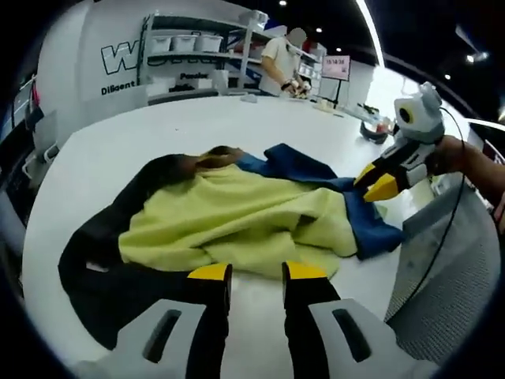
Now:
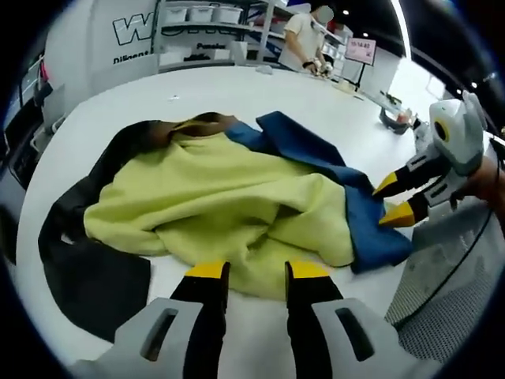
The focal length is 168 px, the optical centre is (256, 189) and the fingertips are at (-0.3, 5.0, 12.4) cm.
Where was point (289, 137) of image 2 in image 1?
[294, 164]
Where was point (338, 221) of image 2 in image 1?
[342, 222]
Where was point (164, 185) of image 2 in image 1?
[197, 210]
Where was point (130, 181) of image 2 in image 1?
[162, 209]
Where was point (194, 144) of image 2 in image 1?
[213, 174]
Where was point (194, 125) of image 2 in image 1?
[209, 158]
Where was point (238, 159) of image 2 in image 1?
[256, 184]
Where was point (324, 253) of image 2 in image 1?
[336, 248]
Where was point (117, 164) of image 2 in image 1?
[144, 194]
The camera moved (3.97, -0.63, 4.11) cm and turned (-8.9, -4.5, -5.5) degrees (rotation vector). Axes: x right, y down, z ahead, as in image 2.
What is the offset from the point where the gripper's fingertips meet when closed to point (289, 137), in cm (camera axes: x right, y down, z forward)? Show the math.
Match in image 1: (294, 164)
Lens distortion: small
Without the rotation = (294, 164) rotated by (8.9, 4.5, 5.5) degrees = (313, 140)
Shift in x = 313 - 289 = 24 px
Pixels from centre = 313 - 256 = 57 px
Depth = (focal length * move right - pixels from centre * move ahead) / shift = (168 * 3.97 - 57 * 4.11) / 24 = (666.96 - 234.27) / 24 = 432.69 / 24 = 18.0 cm
Right of the camera ≈ 3.8 cm
Down from the camera ≈ -5.8 cm
From the fingertips = (right, down, depth) - fingertips = (3.8, -5.8, 18.0) - (-0.3, 5.0, 12.4) = (4.1, -10.8, 5.6) cm
If I closed now, would that point be between the fingertips? no
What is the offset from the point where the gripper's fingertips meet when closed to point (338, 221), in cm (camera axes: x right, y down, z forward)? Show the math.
Match in image 1: (342, 222)
Lens distortion: too large to triangulate
Depth by eye ≈ 13.9 cm
Right of the camera ≈ 7.5 cm
Down from the camera ≈ 2.9 cm
From the fingertips = (right, down, depth) - fingertips = (7.5, 2.9, 13.9) - (-0.3, 5.0, 12.4) = (7.8, -2.1, 1.5) cm
If I closed now, would that point be between the fingertips? no
